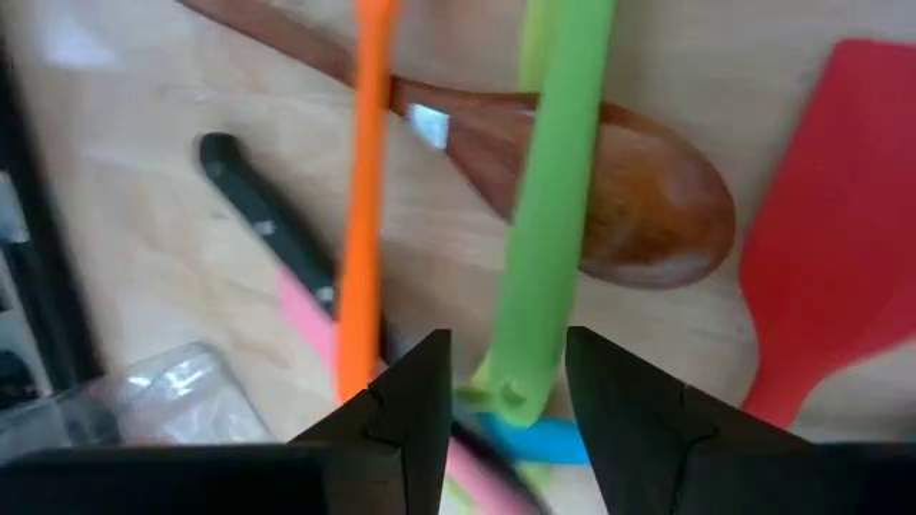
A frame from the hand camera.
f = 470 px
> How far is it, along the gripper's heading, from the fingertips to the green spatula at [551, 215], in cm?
0.6
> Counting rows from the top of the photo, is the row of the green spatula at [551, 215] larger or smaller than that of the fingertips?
smaller
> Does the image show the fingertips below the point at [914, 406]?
no
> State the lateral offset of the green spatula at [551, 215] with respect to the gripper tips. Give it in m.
right 0.010
